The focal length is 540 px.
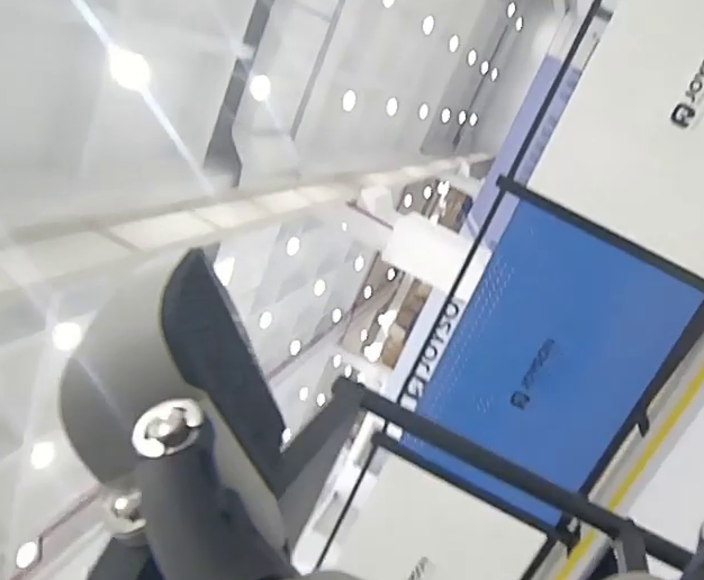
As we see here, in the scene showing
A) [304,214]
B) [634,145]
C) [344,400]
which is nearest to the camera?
[344,400]

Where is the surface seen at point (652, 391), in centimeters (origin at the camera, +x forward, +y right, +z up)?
(223.7, 134.7, -47.5)

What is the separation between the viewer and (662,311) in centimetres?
212.2

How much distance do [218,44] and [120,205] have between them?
2.868 meters

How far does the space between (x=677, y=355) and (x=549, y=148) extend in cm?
108.2

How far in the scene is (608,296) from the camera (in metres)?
2.191

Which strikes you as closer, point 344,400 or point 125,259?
point 344,400

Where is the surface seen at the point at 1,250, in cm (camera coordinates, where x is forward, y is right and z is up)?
(763.7, -431.7, 50.7)

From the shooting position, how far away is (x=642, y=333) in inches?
85.76

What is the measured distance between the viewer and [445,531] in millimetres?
2774

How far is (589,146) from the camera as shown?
6.768 ft

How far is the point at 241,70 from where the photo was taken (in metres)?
9.223

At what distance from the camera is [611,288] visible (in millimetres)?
2177

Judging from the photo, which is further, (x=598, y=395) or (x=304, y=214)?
(x=304, y=214)

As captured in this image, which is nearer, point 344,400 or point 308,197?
point 344,400

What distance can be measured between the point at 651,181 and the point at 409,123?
10.539m

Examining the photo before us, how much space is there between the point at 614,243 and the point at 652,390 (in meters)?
0.715

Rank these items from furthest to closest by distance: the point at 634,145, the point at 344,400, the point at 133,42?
the point at 133,42 → the point at 634,145 → the point at 344,400

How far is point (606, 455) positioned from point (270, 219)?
27.474ft

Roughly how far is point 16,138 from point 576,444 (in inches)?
287.62

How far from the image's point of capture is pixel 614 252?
6.996 ft

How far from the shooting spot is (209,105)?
9.250 metres

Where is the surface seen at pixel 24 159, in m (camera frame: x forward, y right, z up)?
(7.372, -3.956, 1.604)
